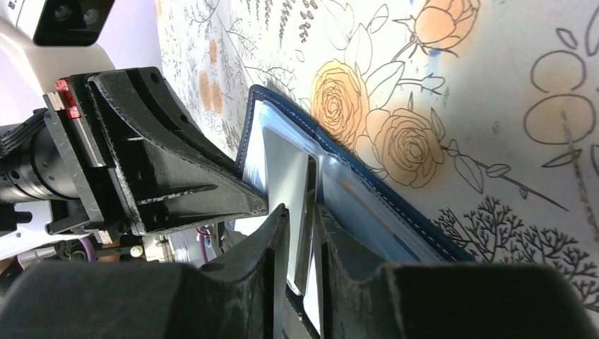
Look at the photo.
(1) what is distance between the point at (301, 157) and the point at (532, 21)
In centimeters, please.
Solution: 10.0
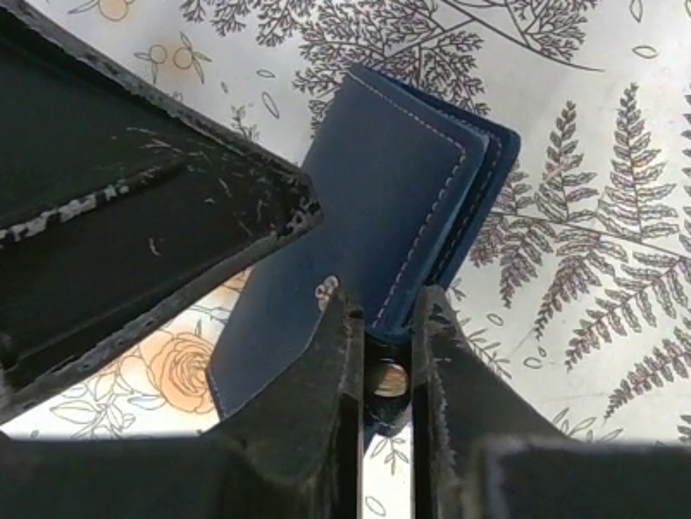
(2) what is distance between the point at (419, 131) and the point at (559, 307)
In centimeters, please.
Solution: 8.4
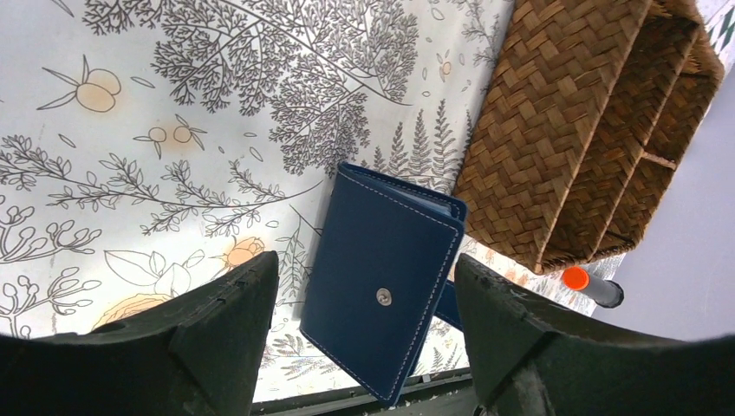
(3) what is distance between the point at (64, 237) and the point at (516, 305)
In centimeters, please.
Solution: 15.7
